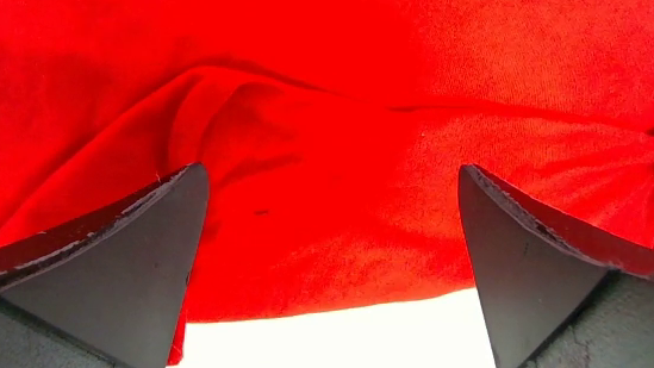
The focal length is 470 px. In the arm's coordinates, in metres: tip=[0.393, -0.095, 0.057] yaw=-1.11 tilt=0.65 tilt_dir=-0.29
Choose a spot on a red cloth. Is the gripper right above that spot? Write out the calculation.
Red cloth: pixel (363, 41)
Spot straight below the gripper: (297, 132)
Gap right in the image ≈ 0.028 m
Gap up in the image ≈ 0.031 m
Image right, in the arm's axes = (cos(yaw), sin(yaw)) = (cos(-1.11), sin(-1.11)) = (0.445, -0.896)
Image up, in the arm's axes = (-sin(yaw), cos(yaw)) = (0.896, 0.445)
Move = gap right × image right + gap up × image up = 0.028 × (0.445, -0.896) + 0.031 × (0.896, 0.445) = (0.040, -0.011) m
Goal = tip + move = (0.393, -0.095) + (0.040, -0.011) = (0.433, -0.106) m
Distance to move = √(0.040² + (-0.011)²) = 0.041 m
Lined up (within 0.02 m)? 0.041 ≥ 0.02, so no
